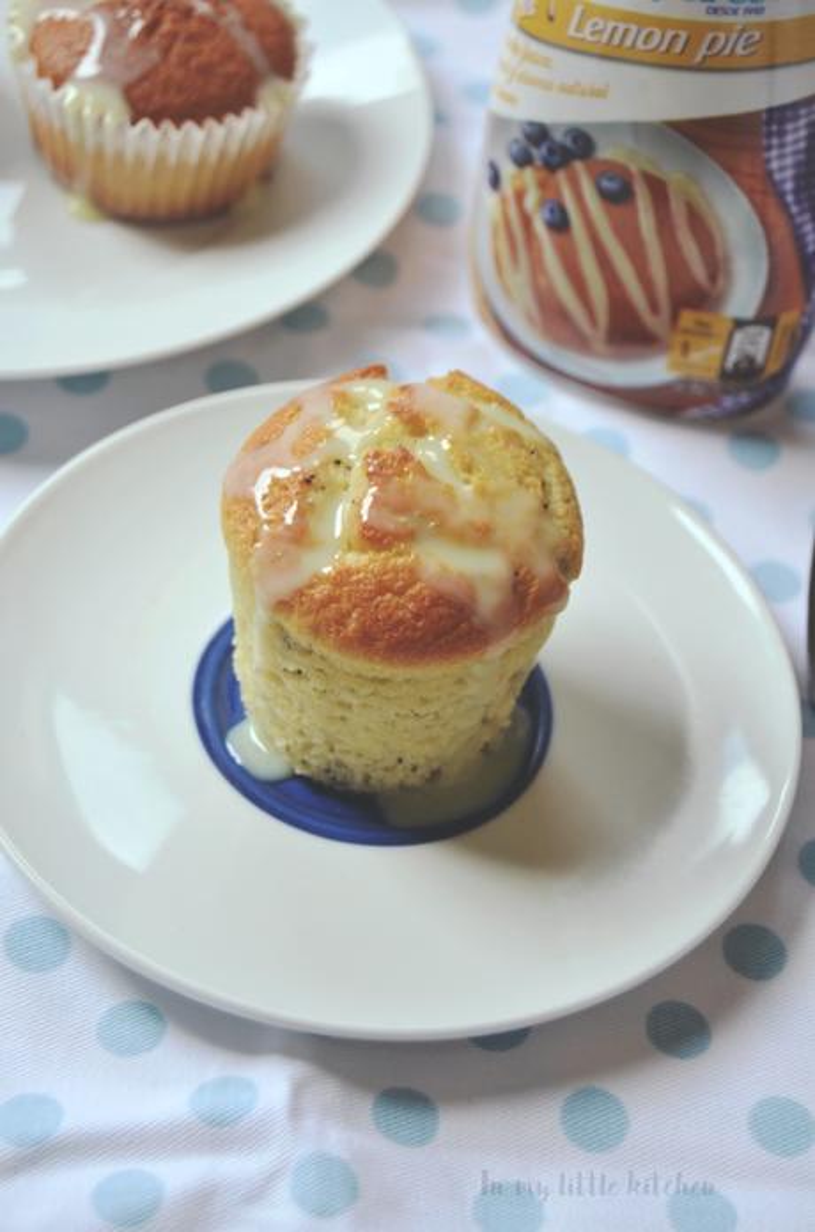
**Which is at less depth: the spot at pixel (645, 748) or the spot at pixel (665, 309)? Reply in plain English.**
When the spot at pixel (645, 748) and the spot at pixel (665, 309) are compared by distance to the camera, the closer is the spot at pixel (645, 748).

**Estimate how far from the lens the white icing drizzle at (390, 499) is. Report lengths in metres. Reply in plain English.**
From the viewpoint of this photo, the white icing drizzle at (390, 499) is 0.390 m away.

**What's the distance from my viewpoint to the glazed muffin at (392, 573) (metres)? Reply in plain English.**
The camera is separated from the glazed muffin at (392, 573) by 0.385 m.

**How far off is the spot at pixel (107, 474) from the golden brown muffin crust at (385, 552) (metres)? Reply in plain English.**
The golden brown muffin crust at (385, 552) and the spot at pixel (107, 474) sit about 0.094 m from each other.

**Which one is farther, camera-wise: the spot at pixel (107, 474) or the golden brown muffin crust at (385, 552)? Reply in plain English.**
Of the spot at pixel (107, 474) and the golden brown muffin crust at (385, 552), the one with the larger depth is the spot at pixel (107, 474).

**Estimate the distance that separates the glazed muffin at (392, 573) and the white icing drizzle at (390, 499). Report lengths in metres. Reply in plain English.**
The white icing drizzle at (390, 499) lies at a distance from the glazed muffin at (392, 573) of about 0.014 m.

